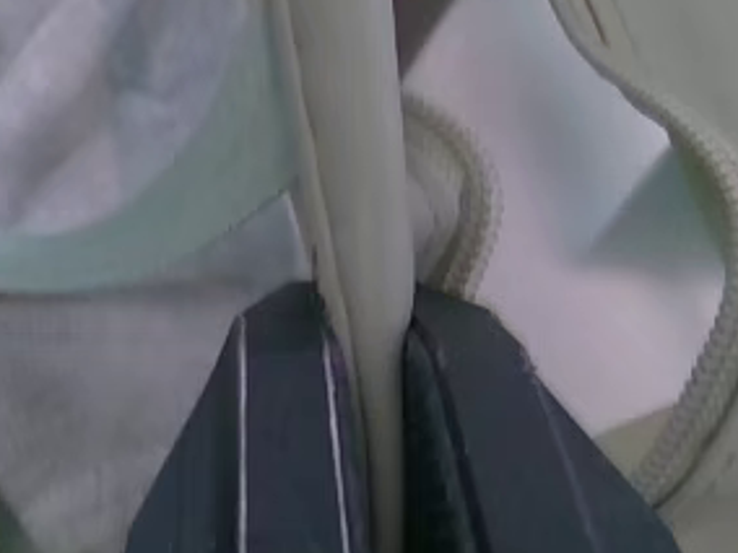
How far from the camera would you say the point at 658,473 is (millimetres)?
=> 90
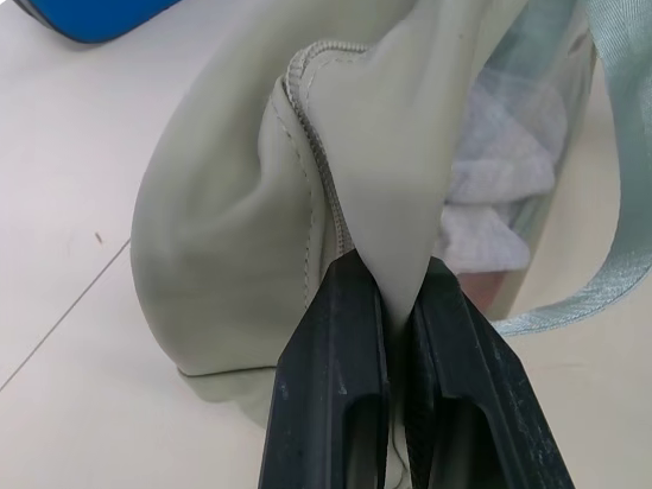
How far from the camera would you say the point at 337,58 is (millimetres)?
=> 91
